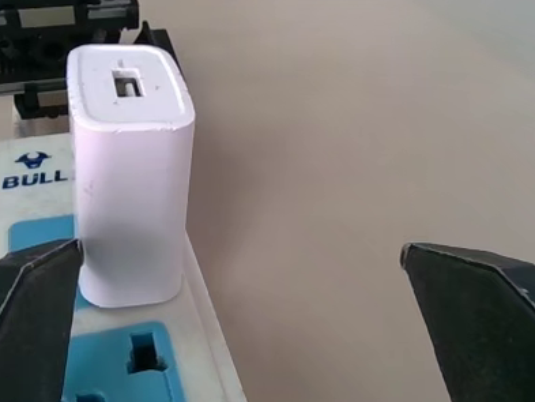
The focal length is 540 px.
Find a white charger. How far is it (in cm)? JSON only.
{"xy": [131, 106], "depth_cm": 11.3}
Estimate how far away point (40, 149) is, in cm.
18.1
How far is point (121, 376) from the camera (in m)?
0.12
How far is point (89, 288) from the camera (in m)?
0.13
